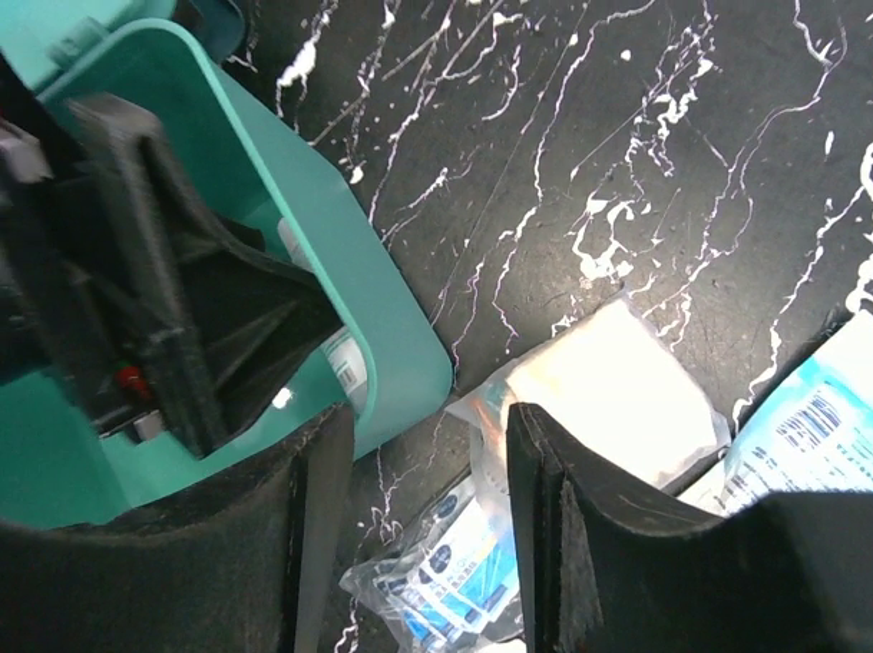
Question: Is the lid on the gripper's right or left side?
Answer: left

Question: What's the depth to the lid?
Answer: 19.3 cm

